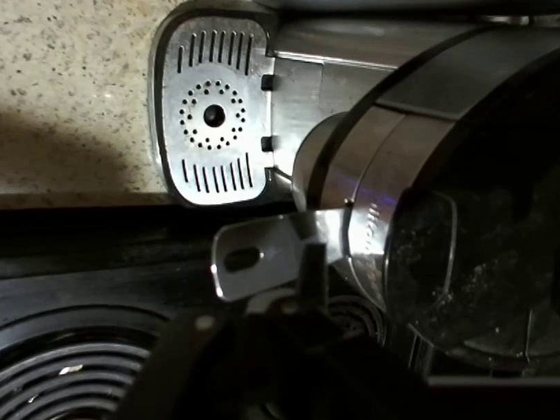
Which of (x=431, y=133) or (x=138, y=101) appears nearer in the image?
(x=431, y=133)

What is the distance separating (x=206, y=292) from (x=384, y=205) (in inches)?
11.49

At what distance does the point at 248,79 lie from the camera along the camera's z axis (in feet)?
1.44

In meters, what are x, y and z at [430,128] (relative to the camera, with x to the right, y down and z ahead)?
(0.054, -0.029, 0.175)

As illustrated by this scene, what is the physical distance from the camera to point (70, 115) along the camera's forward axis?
1.306 feet

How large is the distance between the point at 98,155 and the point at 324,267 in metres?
0.32

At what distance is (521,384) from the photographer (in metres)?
0.09

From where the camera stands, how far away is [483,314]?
194mm

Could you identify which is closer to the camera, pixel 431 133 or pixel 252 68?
pixel 431 133

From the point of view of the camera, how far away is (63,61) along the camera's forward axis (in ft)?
1.26

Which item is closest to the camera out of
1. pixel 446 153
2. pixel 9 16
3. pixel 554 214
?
pixel 446 153

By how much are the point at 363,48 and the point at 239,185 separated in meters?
0.18

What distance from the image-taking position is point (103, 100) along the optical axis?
15.97 inches

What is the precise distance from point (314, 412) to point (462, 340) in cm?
11.6

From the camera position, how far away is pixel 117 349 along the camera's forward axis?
16.00 inches

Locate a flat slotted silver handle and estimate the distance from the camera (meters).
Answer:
(260, 255), 0.174 meters

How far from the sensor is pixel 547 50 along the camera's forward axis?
178 millimetres

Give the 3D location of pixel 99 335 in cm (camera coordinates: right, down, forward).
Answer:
(-13.3, 9.4, 39.9)
